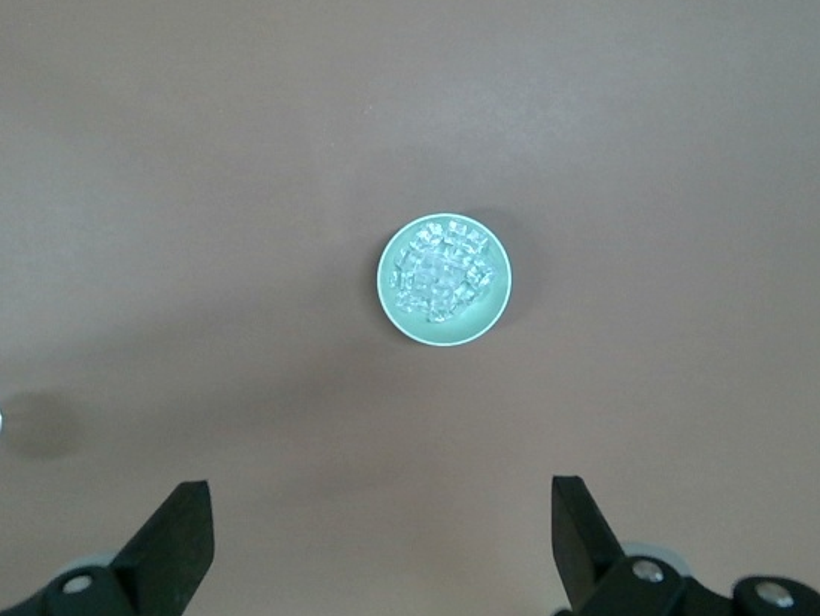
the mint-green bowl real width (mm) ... 135
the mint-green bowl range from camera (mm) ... 603
